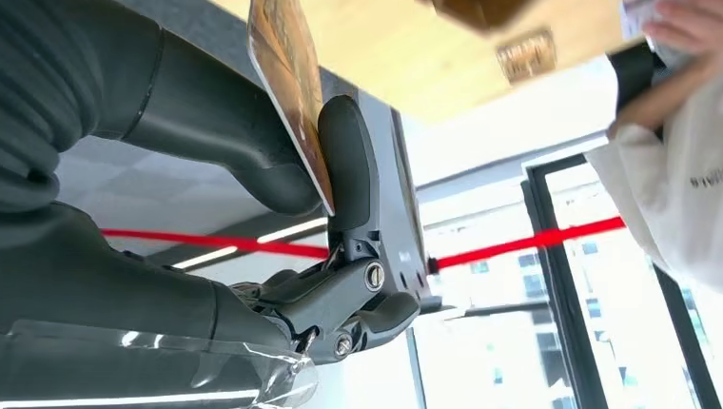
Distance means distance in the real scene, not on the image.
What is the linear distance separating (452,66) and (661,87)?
45.0cm

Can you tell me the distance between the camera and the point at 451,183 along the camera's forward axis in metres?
3.984

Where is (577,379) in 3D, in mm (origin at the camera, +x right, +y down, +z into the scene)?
(1570, 1270, 3027)

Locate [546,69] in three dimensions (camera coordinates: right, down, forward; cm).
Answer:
(23.1, -16.9, 52.0)

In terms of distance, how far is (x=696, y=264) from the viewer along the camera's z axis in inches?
27.10

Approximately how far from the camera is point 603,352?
311.2 centimetres

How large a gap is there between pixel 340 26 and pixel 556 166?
359.9cm

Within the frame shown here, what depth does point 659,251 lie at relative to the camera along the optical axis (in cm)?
72.8

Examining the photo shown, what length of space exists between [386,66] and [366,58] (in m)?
0.031

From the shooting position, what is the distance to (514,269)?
3.820 metres

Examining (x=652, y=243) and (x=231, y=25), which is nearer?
(x=652, y=243)

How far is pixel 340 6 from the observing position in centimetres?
34.9

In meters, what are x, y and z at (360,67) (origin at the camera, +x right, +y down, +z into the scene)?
(-0.002, -0.149, 0.443)

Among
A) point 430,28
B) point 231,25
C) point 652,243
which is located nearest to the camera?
point 430,28

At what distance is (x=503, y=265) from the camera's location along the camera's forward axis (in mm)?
3886

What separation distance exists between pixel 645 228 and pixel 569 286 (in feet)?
9.239

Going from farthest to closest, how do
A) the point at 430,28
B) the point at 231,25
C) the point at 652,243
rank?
the point at 231,25 → the point at 652,243 → the point at 430,28

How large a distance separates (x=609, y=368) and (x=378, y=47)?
3.493 meters

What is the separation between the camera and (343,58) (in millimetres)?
421

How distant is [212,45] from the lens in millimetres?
1518

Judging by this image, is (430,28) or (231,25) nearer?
(430,28)

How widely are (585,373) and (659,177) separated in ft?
9.338
